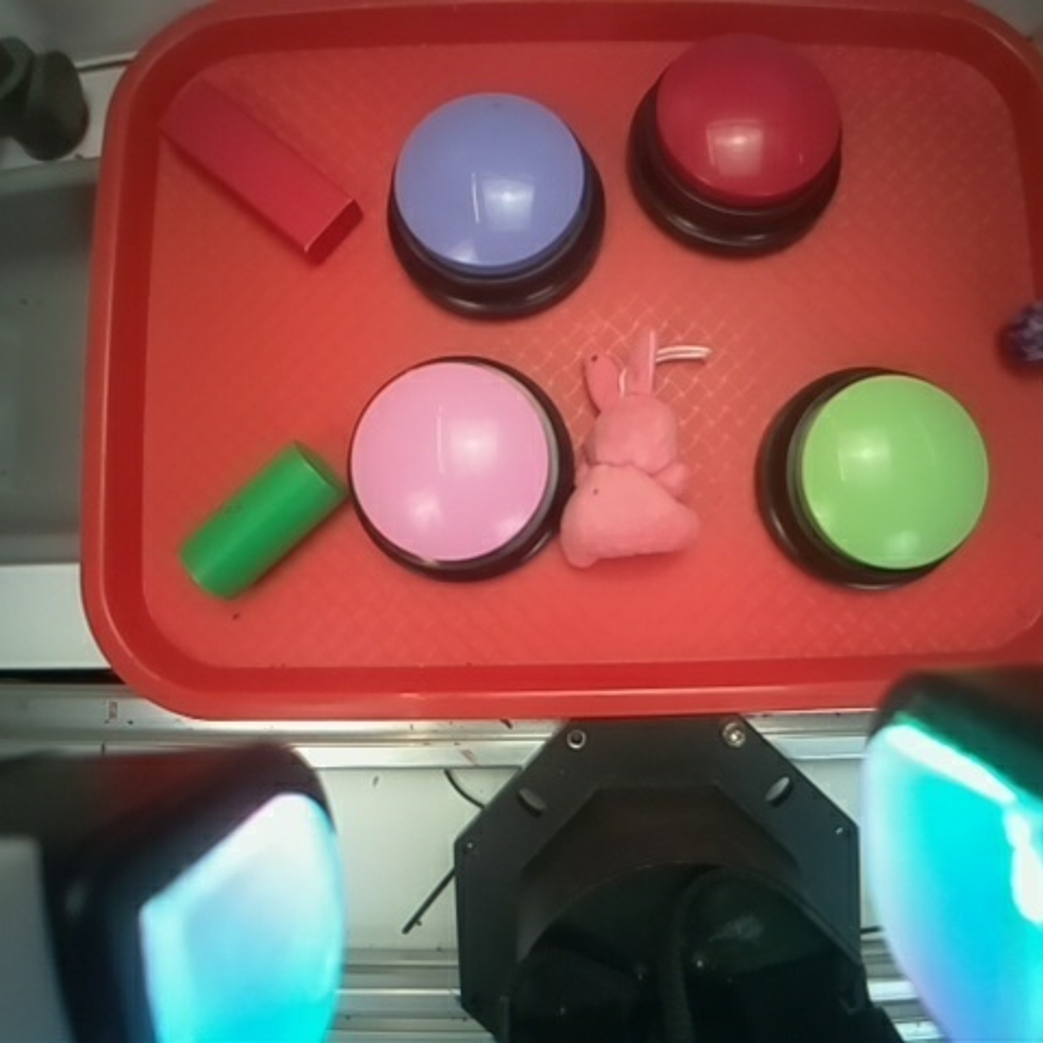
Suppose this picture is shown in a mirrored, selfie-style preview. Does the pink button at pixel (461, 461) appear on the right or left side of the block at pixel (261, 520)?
left
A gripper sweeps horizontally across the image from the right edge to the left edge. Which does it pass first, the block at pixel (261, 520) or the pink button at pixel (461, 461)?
the pink button
